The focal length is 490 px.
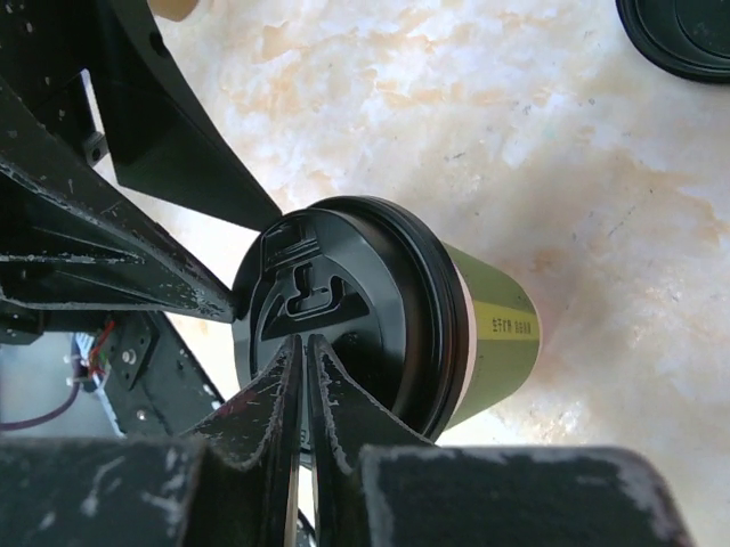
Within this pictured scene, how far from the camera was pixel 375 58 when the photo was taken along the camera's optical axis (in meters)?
0.30

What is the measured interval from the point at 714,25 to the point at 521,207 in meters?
0.10

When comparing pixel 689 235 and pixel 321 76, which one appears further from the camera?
pixel 321 76

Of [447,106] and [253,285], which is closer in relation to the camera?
[253,285]

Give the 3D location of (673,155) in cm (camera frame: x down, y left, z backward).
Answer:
(-4.7, -12.2, -20.7)

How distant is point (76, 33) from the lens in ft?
0.52

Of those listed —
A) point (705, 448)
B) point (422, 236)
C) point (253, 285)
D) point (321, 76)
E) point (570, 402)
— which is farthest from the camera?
point (321, 76)

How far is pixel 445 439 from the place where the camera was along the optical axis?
0.25m

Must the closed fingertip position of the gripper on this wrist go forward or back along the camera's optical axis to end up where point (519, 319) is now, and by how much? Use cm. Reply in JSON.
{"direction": "forward", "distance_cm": 4.7}

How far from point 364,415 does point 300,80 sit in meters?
0.31

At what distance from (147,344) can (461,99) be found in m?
0.33

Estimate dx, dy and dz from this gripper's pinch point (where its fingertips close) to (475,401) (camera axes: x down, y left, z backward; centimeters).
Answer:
(1.9, -5.3, -1.3)

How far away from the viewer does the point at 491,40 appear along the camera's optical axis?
0.26m

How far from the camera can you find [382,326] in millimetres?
135

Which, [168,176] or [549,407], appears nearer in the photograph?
[168,176]

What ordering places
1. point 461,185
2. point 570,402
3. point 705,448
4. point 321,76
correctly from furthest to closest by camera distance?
point 321,76, point 461,185, point 570,402, point 705,448

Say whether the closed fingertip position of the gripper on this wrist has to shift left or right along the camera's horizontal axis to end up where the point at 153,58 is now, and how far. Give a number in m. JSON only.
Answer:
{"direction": "left", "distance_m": 0.056}

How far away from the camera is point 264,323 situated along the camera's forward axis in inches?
6.56

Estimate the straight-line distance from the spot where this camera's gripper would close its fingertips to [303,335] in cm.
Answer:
0.7

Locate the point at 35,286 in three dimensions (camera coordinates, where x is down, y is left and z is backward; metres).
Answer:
(0.005, 0.114, -0.160)

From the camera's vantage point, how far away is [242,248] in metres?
0.37

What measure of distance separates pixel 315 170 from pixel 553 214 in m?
0.16

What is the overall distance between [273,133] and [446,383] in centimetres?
27.4

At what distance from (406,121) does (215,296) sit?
0.17 meters

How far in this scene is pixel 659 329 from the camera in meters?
0.20

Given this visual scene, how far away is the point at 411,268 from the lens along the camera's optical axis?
0.14 meters

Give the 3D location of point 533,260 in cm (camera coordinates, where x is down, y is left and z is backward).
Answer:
(-0.6, -7.7, -23.6)
